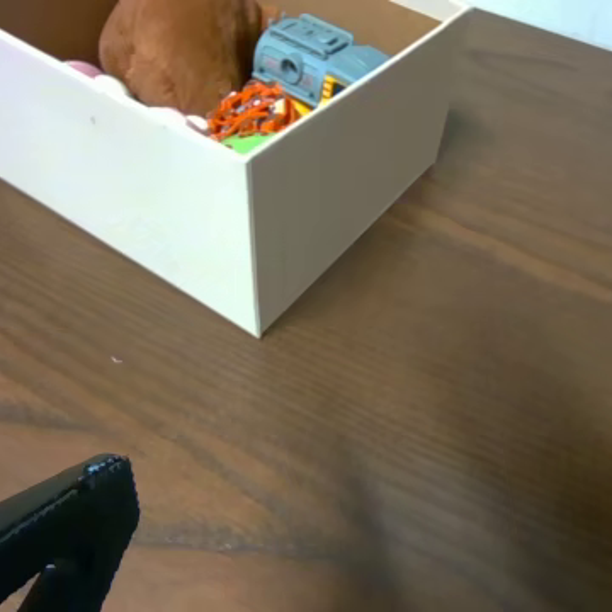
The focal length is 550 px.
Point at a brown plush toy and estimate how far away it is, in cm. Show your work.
Pixel: (177, 43)
Opposite edges: (101, 57), (252, 57)
Size in the image = 252 - 101 = 151 px
Actual size ≈ 8.2 cm
Distance = focal length × actual size / size in the image = 550 × 8.2 / 151 = 29.9 cm
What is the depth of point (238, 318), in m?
0.260
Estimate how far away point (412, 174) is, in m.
0.345
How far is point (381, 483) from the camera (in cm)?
22.6
